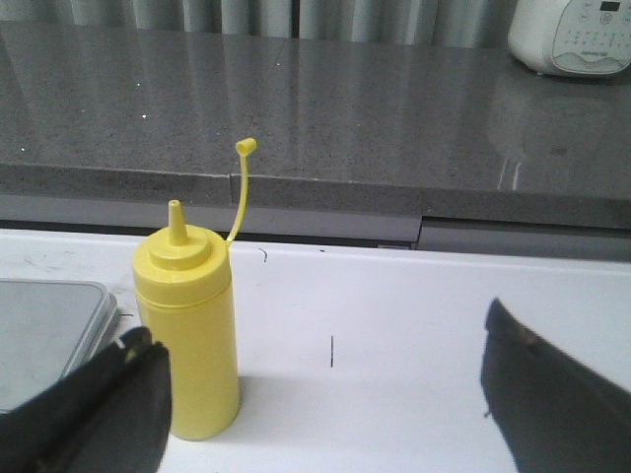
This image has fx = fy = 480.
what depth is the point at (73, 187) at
It's about 22.1 inches away.
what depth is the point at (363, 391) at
It's about 16.8 inches away.
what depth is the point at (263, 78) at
It's about 32.9 inches away.
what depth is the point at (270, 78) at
It's about 32.9 inches away.
